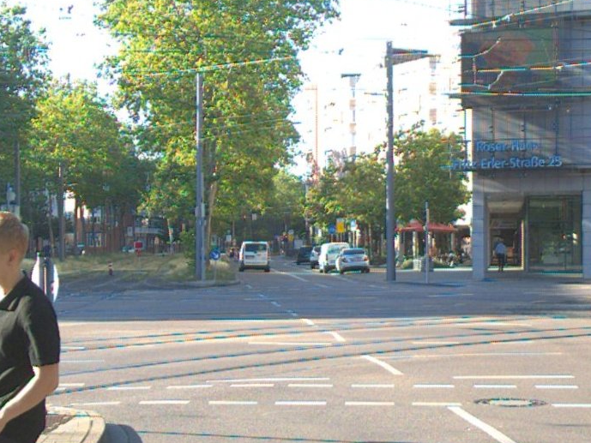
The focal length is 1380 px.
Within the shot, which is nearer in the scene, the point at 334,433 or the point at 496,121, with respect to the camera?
the point at 334,433

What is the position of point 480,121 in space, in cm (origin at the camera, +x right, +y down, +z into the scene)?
(869, -447, 6465)

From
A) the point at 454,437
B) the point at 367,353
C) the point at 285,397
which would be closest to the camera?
the point at 454,437

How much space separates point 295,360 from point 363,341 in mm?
3887

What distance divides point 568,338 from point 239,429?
12.8 metres

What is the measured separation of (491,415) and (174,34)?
55200mm

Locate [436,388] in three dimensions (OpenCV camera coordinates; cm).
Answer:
(158, 179, 1548)

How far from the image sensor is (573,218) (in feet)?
230

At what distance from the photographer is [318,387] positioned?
1553 centimetres

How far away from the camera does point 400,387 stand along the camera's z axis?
15480 mm

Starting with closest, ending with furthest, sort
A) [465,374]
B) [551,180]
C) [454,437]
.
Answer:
1. [454,437]
2. [465,374]
3. [551,180]

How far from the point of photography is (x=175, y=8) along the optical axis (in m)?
67.5

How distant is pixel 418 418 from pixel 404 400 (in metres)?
1.43

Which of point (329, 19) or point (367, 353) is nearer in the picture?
point (367, 353)

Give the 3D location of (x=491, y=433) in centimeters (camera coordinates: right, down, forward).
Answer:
(167, 172, 1170)

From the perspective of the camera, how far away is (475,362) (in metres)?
18.7

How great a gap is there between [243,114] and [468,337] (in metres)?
55.8

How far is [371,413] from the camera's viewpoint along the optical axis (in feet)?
43.0

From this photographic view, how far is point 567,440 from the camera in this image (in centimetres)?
1129

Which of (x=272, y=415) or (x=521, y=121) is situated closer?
(x=272, y=415)

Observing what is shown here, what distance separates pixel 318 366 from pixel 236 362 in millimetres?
1433

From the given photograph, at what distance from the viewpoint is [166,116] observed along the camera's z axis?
66.5m

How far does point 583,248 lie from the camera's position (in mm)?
62514
